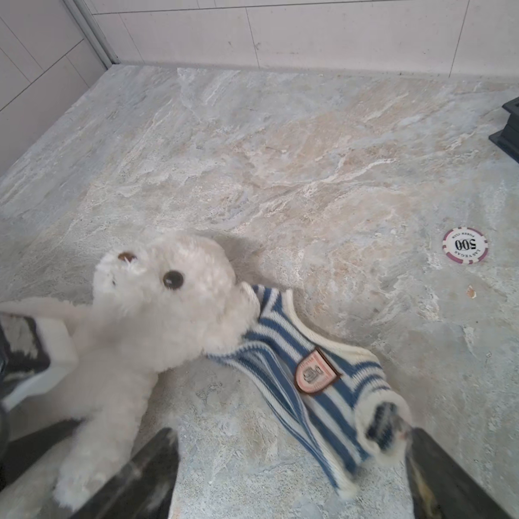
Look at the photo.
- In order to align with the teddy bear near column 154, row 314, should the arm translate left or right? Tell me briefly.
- Left, as far as I can tell.
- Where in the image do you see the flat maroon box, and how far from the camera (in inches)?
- I'd need a view that shows the flat maroon box, and this one doesn't.
